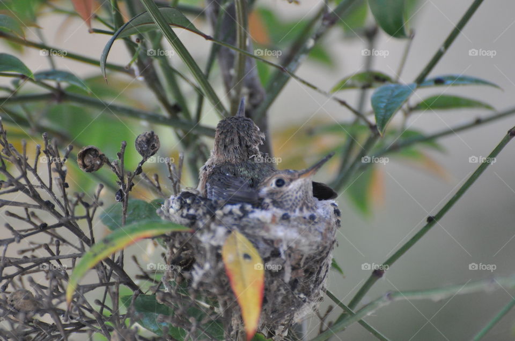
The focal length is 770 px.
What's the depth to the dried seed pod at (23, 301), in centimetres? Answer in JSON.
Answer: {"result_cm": 19.3}
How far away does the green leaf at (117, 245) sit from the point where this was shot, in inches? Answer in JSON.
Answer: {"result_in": 6.8}
